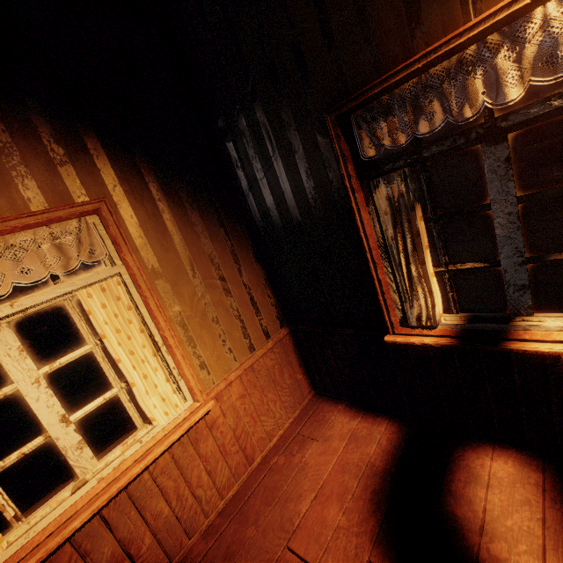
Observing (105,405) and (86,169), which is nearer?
(86,169)

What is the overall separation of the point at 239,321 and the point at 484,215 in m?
10.7

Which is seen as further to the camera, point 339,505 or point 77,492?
point 339,505

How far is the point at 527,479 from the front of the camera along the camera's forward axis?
171 centimetres

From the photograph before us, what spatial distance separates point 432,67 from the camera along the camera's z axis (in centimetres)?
137

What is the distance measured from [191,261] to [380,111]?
1660 mm

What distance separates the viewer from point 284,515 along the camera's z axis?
6.63ft

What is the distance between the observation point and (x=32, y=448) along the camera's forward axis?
60.6 inches

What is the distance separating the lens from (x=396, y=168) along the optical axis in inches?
67.1

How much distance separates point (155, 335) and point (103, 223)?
809mm

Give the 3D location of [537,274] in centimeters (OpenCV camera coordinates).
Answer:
(519, -15, 571)

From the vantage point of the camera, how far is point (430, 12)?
134 centimetres

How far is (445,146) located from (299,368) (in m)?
2.33

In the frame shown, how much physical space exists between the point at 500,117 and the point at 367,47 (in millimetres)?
796

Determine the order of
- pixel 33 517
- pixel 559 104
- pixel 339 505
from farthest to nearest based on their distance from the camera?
pixel 339 505
pixel 33 517
pixel 559 104

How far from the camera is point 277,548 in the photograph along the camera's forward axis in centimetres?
184

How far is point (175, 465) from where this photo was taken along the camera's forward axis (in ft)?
6.59

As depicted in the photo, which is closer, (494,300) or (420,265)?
(420,265)

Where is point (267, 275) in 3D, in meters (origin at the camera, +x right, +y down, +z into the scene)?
(-0.14, -0.06, 2.85)

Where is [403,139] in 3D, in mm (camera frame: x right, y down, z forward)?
(678, -790, 1565)

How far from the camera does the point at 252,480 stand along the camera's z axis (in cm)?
238

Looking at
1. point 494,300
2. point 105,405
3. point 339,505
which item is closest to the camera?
point 339,505

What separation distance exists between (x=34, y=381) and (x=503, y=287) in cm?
720
